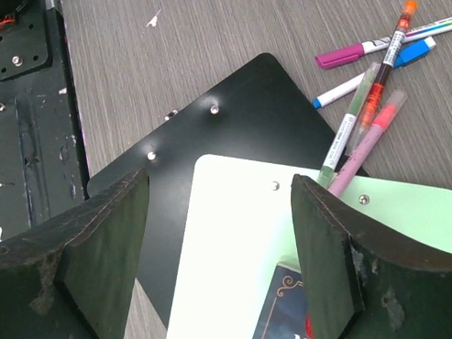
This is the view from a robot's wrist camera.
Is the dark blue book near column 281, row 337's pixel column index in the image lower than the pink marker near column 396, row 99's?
Yes.
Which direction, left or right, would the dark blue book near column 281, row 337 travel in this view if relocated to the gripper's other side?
Left.
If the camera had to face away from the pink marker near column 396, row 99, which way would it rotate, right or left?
Left.
